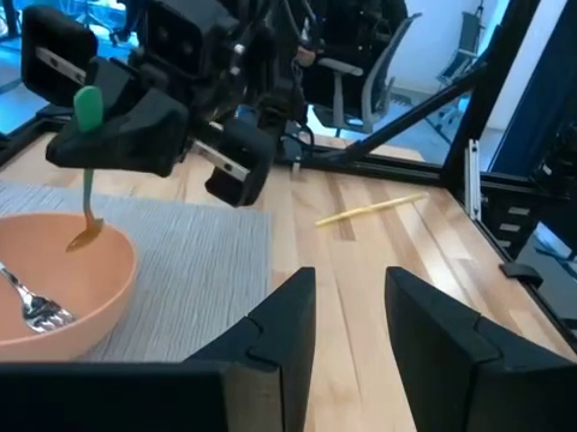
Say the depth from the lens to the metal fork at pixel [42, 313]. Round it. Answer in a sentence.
Judging by eye, the metal fork at pixel [42, 313] is 13 inches from the camera.
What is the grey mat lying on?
The grey mat is lying on the wooden tabletop.
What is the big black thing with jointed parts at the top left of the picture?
It is a robot arm with a gripper.
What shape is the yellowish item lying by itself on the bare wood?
It is long, thin and straight, like a stick.
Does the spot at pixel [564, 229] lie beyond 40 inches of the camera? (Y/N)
Y
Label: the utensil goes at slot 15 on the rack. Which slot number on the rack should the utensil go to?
The utensil should go to slot 15.
